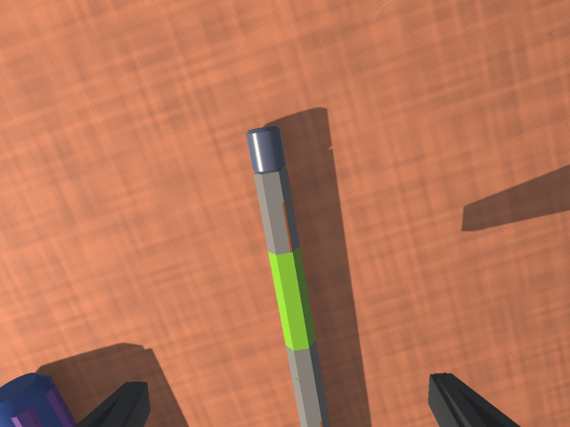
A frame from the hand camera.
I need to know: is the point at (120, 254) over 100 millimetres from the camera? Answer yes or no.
Yes.
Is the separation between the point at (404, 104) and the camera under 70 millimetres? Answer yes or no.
No.
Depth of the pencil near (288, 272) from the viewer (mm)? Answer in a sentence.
The distance between the lens and the pencil near (288, 272) is 145 millimetres.
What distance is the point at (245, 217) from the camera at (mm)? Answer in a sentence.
The point at (245, 217) lies at roughly 150 millimetres from the camera.
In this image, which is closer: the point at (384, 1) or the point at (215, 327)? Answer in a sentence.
Of the point at (384, 1) and the point at (215, 327), nearest the camera position is the point at (384, 1).
